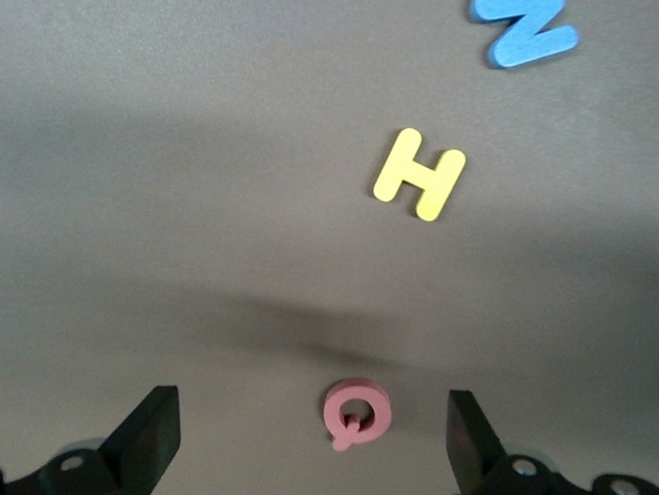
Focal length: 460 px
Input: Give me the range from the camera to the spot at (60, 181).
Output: The camera sees the spot at (60, 181) at a depth of 20.3 cm.
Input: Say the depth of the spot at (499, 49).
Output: The estimated depth of the spot at (499, 49) from the camera is 17.3 cm.
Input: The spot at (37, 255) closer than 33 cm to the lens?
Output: yes
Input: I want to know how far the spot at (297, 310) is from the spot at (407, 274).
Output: The 3D distance between the spot at (297, 310) and the spot at (407, 274) comes to 5.3 cm.
